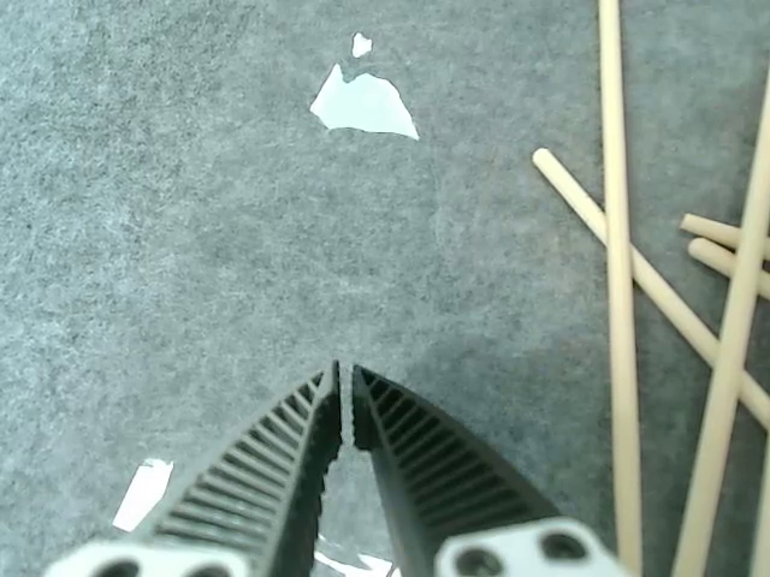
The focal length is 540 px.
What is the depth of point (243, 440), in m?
0.104
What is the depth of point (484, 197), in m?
0.150
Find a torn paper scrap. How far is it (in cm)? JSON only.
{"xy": [367, 102], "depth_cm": 16.2}
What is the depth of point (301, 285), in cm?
15.4
